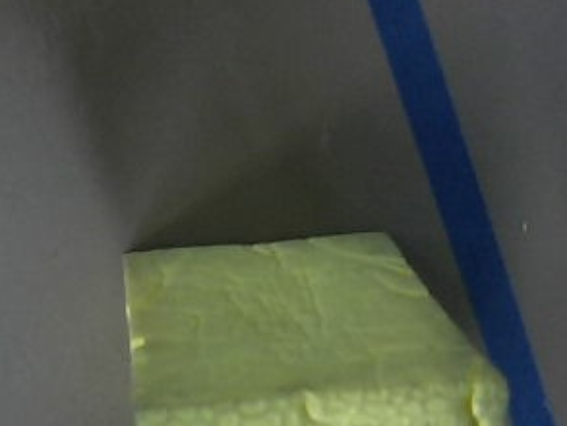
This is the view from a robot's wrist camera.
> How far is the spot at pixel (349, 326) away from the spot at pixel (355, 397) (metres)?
The distance is about 0.021 metres.
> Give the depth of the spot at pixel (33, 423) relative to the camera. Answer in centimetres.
Roughly 20.1 centimetres from the viewpoint.
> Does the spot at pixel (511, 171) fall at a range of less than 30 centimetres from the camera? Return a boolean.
True
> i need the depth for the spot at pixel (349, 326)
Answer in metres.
About 0.161 metres from the camera.
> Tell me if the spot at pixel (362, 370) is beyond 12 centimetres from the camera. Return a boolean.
True
